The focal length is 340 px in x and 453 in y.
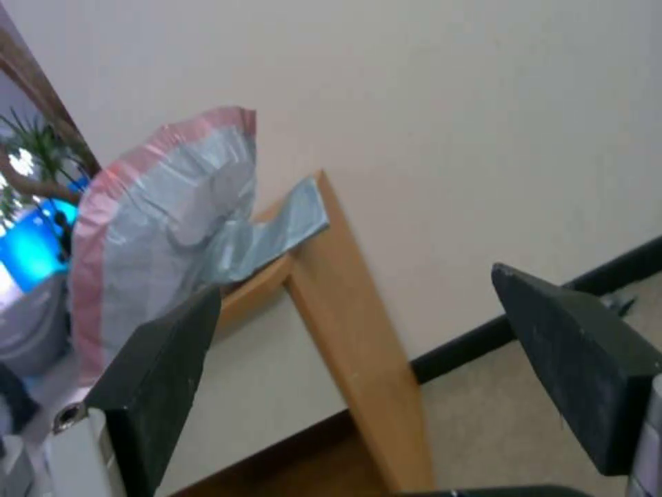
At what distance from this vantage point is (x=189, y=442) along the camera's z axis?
47.4cm

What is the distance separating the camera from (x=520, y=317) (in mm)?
111

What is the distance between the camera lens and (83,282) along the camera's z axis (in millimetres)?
336

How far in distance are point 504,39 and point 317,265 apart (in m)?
0.443

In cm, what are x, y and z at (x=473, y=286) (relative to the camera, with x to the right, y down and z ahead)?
(31.1, 6.1, 74.1)

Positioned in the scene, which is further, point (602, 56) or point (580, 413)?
point (602, 56)

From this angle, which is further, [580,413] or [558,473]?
[558,473]

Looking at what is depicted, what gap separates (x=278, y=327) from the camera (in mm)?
400

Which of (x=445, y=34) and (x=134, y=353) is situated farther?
(x=445, y=34)

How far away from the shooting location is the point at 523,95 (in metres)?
0.603

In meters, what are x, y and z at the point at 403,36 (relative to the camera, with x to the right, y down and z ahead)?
(0.122, -0.278, 0.581)

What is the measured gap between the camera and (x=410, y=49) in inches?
23.10

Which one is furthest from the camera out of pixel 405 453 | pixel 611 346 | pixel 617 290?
pixel 617 290

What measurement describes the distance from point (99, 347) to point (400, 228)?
53.6cm

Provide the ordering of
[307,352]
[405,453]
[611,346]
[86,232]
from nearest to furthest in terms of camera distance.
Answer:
[611,346]
[86,232]
[307,352]
[405,453]

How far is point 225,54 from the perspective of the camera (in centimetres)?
60.5

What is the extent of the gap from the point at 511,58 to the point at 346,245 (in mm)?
380

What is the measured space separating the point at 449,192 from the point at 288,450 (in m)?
0.553

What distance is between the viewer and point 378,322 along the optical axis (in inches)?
25.69

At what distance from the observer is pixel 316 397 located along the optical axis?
1.428ft

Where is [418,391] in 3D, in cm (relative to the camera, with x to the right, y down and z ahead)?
(19.5, 24.0, 76.2)

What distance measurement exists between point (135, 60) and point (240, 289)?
0.454 m

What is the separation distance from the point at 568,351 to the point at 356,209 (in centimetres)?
61.0
